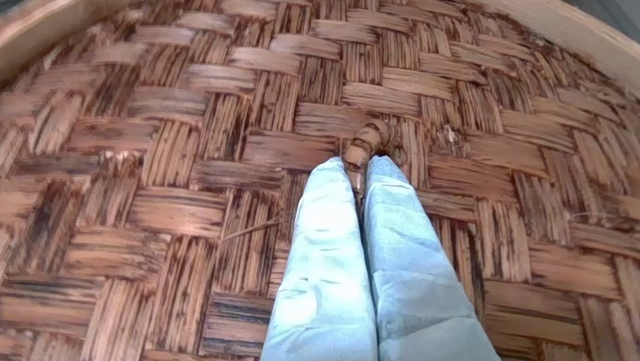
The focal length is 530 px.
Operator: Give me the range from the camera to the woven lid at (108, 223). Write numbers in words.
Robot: five inches
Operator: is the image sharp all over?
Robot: No, it's a bit soft and grainy, especially toward the edges.
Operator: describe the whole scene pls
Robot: Two gripper fingers wrapped in pale, bluish-white material reach in from the bottom toward a small brown knob-like piece. Under them is a brown woven surface with a lighter curved rim along the top.
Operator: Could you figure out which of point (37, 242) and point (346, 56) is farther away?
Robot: point (346, 56)
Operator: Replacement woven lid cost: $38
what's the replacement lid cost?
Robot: $38
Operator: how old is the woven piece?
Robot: Can't tell from the photo.
